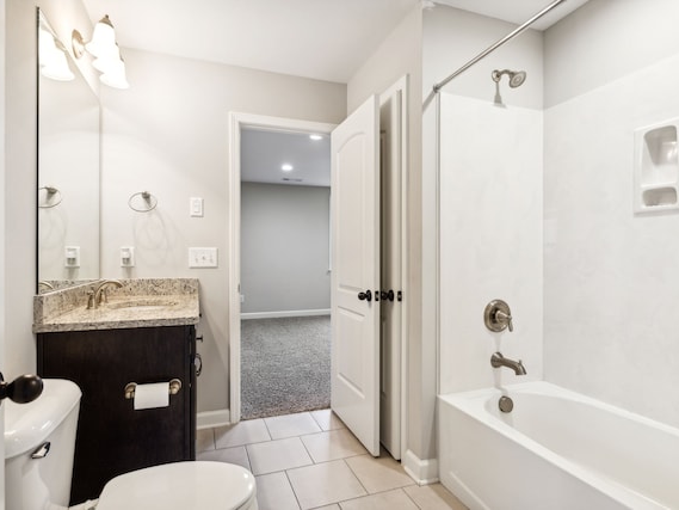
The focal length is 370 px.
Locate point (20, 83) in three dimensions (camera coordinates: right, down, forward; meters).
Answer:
(-1.16, -0.62, 1.32)

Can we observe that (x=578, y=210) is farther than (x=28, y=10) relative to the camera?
Yes

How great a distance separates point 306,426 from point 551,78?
101 inches

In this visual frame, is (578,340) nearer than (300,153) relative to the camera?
Yes

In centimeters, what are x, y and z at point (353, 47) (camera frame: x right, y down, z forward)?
(9, -127, 230)

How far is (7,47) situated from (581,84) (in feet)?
8.26

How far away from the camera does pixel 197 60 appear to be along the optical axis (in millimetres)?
2416

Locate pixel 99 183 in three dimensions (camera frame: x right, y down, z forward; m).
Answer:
(-1.44, -0.43, 2.20)

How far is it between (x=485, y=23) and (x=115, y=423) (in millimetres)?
2574

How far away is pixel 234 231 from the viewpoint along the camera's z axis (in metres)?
2.48

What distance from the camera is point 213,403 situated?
8.07 feet

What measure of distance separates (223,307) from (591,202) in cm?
222

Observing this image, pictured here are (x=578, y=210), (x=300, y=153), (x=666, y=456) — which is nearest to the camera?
(x=666, y=456)

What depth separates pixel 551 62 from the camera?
7.01 feet

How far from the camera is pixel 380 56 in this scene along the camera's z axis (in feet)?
7.49

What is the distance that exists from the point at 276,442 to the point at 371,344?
2.82 ft

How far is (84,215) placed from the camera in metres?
1.94

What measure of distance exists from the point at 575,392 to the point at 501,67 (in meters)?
1.78

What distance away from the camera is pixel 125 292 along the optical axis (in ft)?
7.34

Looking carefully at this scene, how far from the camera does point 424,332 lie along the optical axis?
1895 millimetres

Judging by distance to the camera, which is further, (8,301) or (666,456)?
(666,456)

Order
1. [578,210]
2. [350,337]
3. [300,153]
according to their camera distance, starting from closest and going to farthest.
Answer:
[578,210] → [350,337] → [300,153]

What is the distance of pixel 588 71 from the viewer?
1.97m
